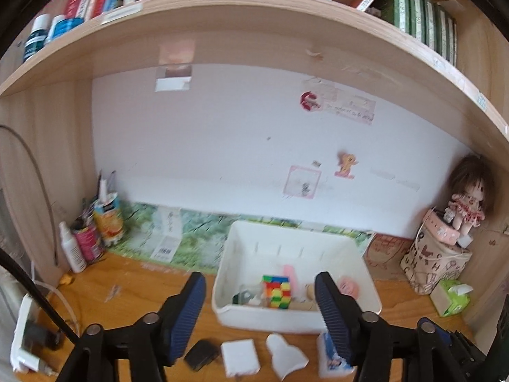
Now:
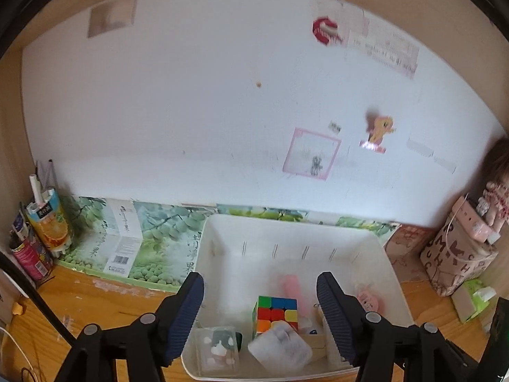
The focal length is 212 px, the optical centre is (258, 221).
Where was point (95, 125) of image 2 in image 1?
[159, 153]
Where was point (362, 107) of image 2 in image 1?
[334, 150]
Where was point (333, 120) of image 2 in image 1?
[315, 159]
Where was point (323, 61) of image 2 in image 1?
[307, 122]
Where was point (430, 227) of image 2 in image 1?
[405, 237]
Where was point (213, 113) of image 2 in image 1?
[240, 155]
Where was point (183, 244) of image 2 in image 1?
[213, 243]
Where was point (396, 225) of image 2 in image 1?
[371, 234]
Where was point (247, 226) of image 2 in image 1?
[259, 230]
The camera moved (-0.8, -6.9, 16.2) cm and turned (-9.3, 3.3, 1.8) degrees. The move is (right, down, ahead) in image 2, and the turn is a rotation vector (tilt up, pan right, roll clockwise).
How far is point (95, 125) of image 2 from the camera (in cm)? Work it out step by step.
Match in image 1: (159, 153)
Lens distortion: too large to triangulate
Depth by eye ≈ 22.8 cm
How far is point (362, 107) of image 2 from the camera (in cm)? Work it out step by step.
Match in image 1: (334, 150)
Lens distortion: too large to triangulate
Depth by eye ≈ 23.7 cm
